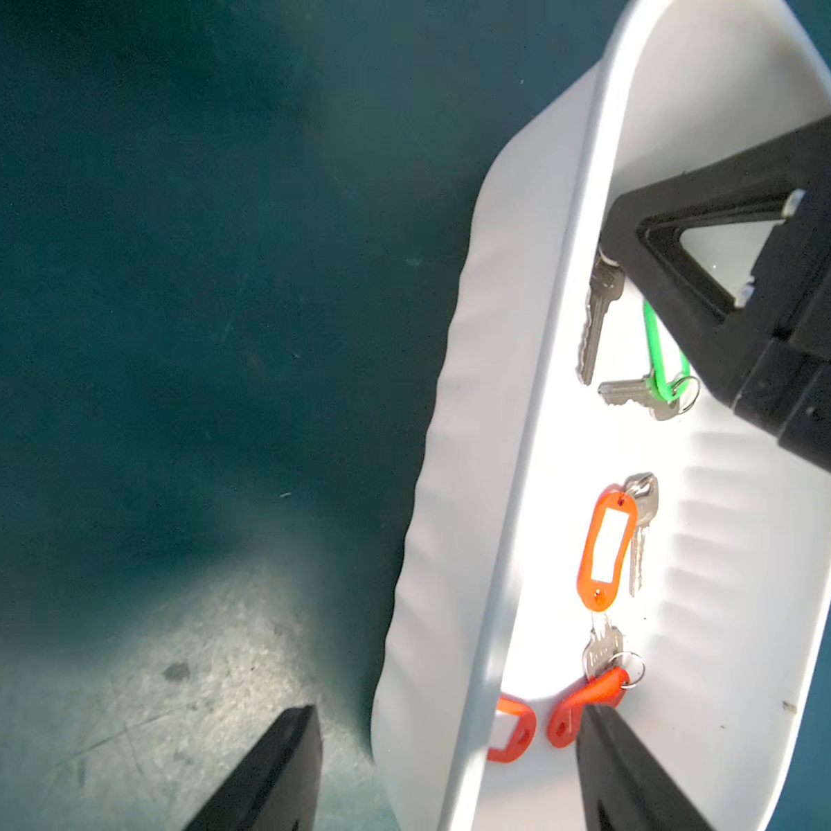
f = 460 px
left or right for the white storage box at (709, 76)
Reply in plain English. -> To line up with the white storage box at (709, 76), the gripper must shift right.
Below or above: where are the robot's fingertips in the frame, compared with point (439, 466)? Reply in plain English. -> The robot's fingertips appear below point (439, 466) in the frame.
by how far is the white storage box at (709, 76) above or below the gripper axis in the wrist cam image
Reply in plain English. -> For the arm to point straight at the white storage box at (709, 76), its up/down shift in the gripper's own frame is 0.110 m up.
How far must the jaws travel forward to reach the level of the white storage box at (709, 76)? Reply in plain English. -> Along where the gripper points, the separation between its tips and the white storage box at (709, 76) is 0.069 m.
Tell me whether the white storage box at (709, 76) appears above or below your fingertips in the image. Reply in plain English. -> In the image, the white storage box at (709, 76) is above the fingertips.
